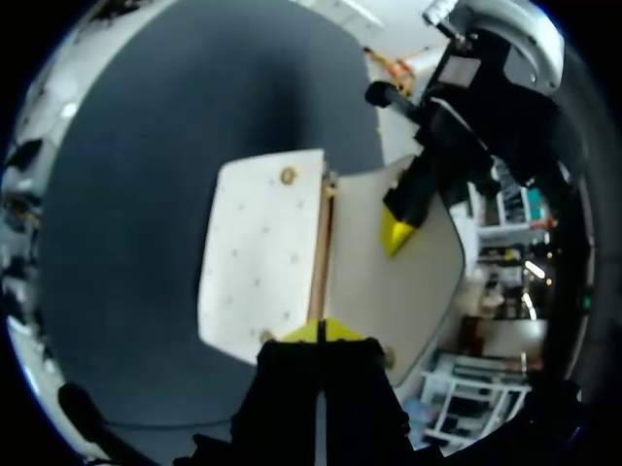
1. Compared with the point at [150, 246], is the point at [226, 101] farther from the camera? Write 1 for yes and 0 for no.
1
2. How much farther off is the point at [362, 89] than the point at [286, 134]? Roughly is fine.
17cm
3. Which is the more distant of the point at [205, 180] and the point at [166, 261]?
the point at [205, 180]
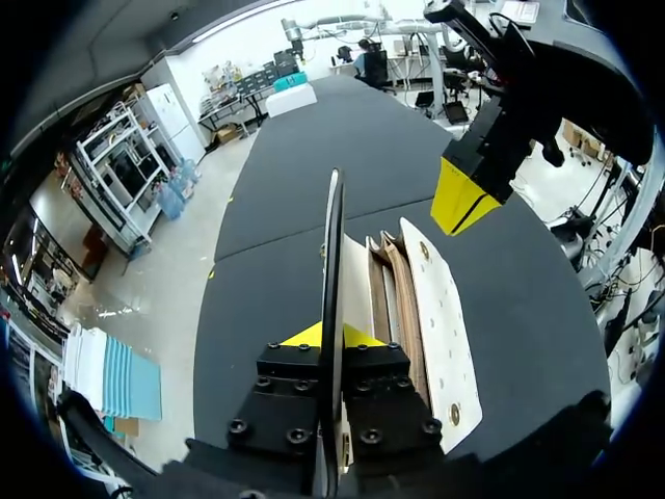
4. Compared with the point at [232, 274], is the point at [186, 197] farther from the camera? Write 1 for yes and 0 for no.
1
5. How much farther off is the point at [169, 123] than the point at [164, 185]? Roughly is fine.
41cm
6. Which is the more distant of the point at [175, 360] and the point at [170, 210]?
the point at [170, 210]
